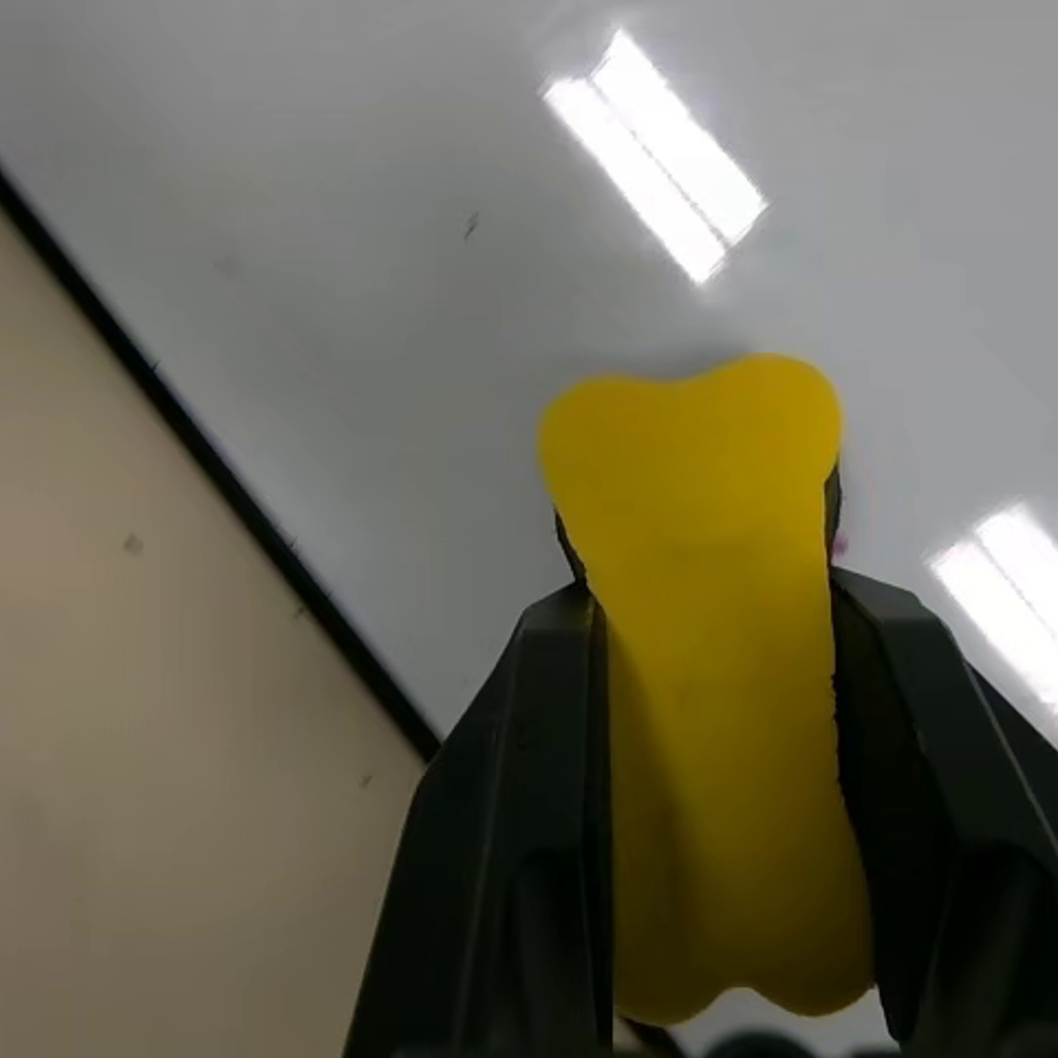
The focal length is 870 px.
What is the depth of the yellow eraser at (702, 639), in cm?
8.4
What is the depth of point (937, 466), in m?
0.106
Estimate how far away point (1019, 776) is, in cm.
6.5
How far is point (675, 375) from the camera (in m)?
0.109
